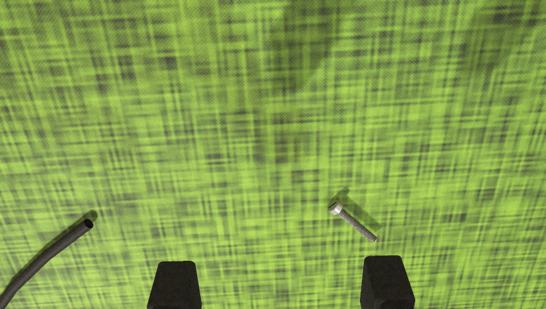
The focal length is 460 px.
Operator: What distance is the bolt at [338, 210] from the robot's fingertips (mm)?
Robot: 49 millimeters
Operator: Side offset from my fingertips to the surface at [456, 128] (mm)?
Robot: right 62 millimeters
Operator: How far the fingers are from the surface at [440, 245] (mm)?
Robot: 89 millimeters
